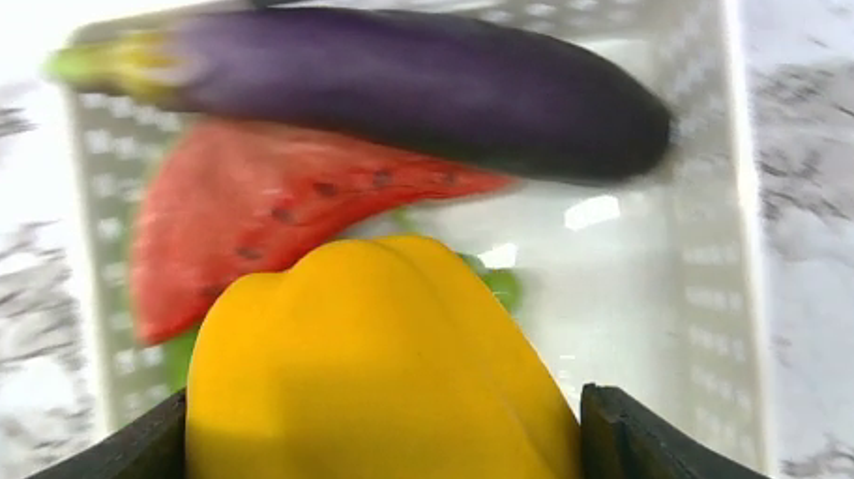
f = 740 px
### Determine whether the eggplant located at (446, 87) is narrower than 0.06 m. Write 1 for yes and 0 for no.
1

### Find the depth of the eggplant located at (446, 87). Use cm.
about 23 cm

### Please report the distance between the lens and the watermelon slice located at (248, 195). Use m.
about 0.24 m

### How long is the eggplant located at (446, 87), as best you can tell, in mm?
about 171 mm

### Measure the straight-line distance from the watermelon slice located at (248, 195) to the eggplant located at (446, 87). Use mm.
about 75 mm

